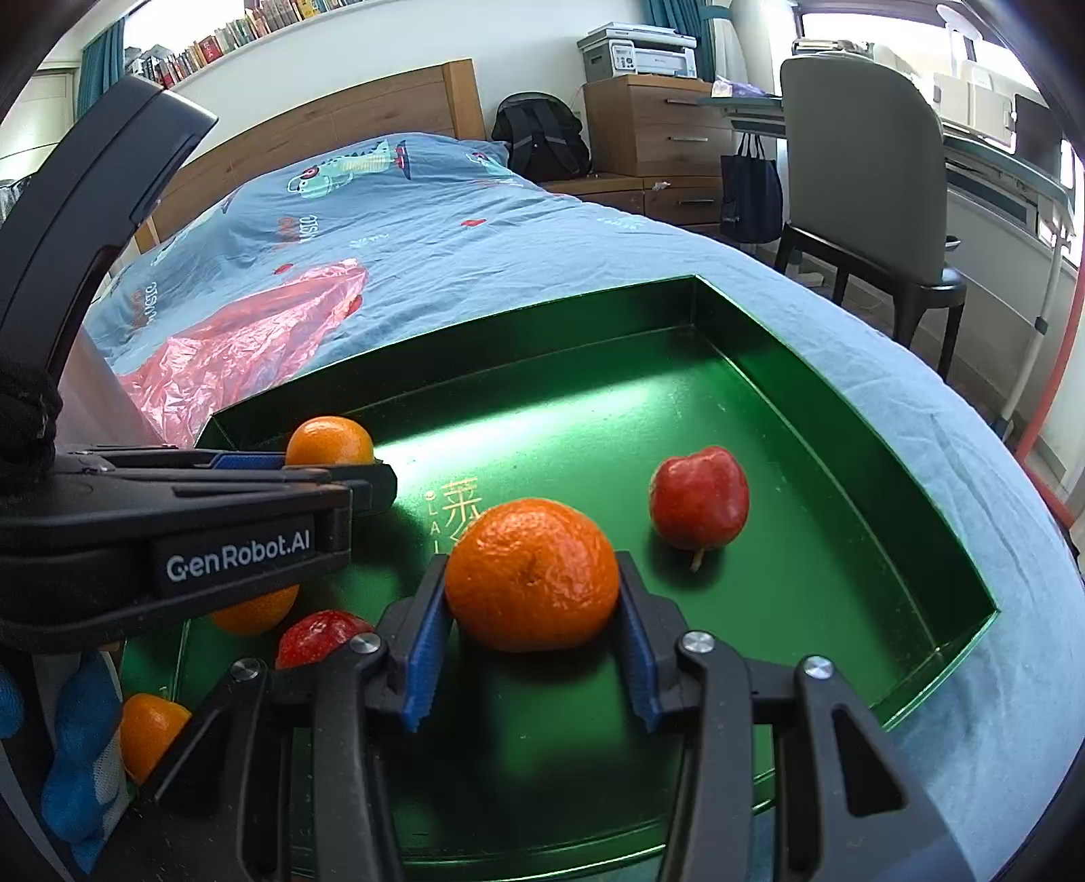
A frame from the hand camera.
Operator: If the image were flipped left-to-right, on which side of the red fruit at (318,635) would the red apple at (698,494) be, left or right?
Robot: left
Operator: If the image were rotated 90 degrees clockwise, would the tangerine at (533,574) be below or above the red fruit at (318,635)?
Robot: below
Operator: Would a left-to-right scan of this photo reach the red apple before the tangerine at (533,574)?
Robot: no
